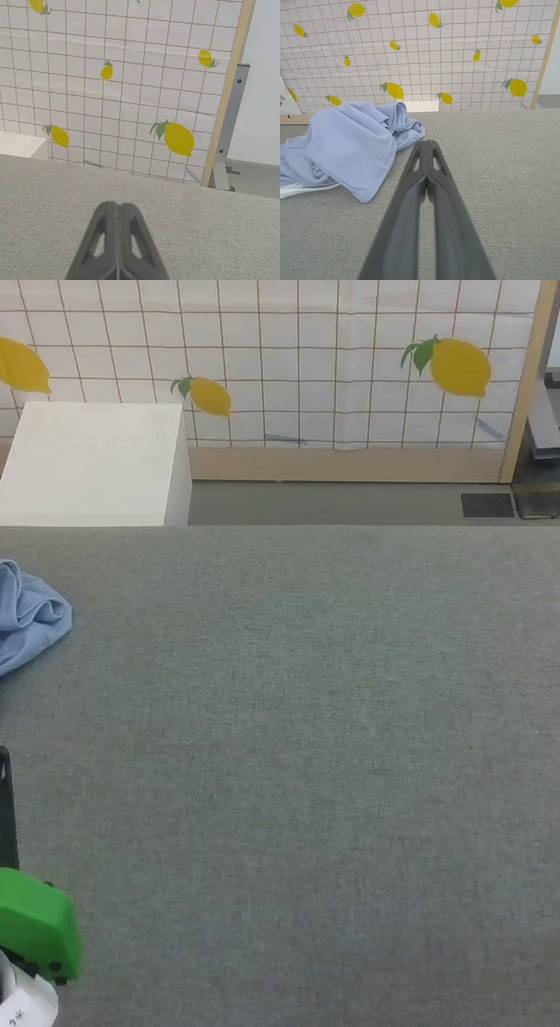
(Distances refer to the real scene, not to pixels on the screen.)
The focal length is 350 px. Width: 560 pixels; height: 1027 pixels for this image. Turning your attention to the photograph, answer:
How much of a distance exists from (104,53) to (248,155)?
22.18 inches

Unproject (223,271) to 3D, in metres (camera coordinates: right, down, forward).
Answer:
(0.075, 0.117, 0.308)

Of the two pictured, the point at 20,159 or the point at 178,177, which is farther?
the point at 178,177

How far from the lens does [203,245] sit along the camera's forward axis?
0.339 meters

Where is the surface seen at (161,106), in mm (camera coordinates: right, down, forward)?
(54, -84, 916)

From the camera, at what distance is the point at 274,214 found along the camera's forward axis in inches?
16.17

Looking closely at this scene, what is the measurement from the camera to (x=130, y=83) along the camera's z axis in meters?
0.903

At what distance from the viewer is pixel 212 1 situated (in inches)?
31.66

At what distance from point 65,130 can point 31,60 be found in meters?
0.208

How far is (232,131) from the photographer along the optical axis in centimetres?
109.1

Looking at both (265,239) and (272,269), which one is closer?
(272,269)

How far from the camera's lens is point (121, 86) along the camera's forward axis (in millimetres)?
910

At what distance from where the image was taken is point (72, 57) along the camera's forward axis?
2.952ft

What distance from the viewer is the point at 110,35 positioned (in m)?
0.864

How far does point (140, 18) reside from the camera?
2.755 ft

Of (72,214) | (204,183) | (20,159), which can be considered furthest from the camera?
(204,183)

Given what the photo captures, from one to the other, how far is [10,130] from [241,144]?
0.705m

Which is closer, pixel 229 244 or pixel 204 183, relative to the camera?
pixel 229 244

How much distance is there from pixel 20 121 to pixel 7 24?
261mm

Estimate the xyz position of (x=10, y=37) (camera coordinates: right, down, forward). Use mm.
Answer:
(-329, -262, 900)

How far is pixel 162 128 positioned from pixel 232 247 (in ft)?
2.013

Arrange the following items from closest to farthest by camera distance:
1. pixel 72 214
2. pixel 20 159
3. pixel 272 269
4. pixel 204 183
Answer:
1. pixel 272 269
2. pixel 72 214
3. pixel 20 159
4. pixel 204 183

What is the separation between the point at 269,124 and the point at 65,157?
1.998 feet
